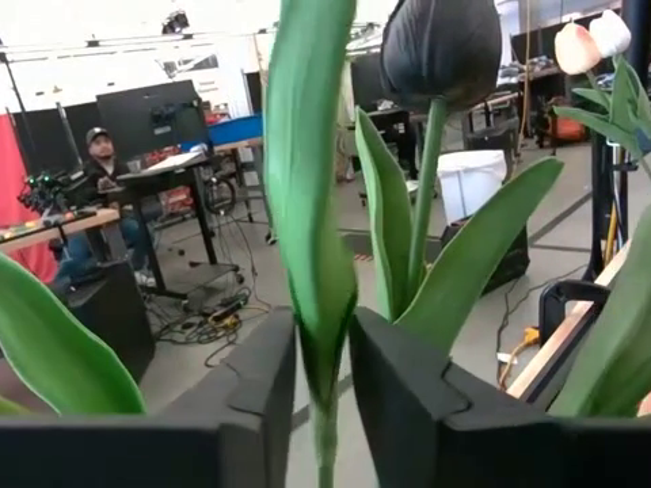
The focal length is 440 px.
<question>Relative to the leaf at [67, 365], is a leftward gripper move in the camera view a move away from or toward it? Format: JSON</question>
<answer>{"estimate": "toward"}</answer>
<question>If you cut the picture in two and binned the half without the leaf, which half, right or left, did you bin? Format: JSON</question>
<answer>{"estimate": "right"}</answer>
